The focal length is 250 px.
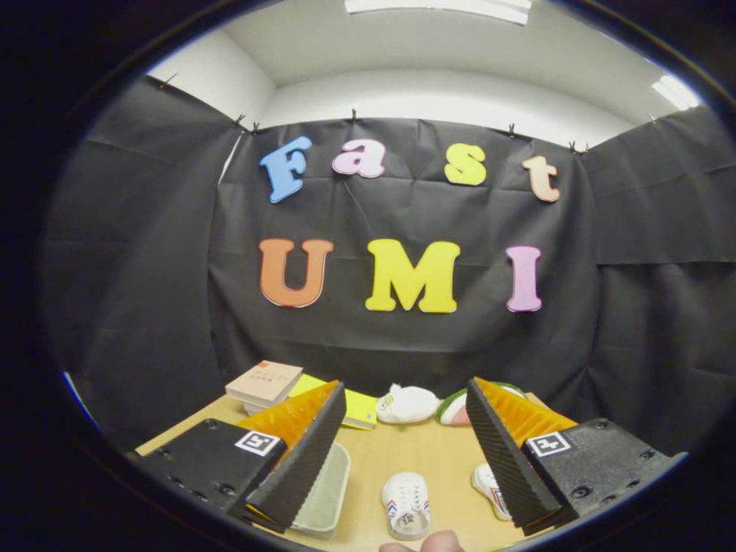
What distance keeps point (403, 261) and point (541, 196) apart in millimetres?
746

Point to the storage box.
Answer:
(324, 491)

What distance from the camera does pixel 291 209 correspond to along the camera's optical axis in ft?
3.341

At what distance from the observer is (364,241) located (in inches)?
38.07

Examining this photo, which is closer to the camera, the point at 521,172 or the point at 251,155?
the point at 521,172

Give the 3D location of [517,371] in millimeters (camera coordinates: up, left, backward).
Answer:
(-476, -626, -842)

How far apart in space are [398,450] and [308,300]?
70.6 centimetres

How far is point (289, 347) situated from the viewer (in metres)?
0.971

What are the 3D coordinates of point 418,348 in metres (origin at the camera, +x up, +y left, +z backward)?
(-0.321, -0.190, -0.902)

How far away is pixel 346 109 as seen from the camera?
103.3 centimetres

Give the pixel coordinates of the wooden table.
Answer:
(404,456)

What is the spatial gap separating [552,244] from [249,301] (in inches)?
53.76

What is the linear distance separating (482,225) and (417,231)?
27.4cm

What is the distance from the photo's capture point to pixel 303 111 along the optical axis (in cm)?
107.4

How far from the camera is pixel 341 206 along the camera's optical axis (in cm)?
98.9

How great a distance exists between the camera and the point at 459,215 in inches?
36.32

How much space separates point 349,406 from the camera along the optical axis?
629 mm
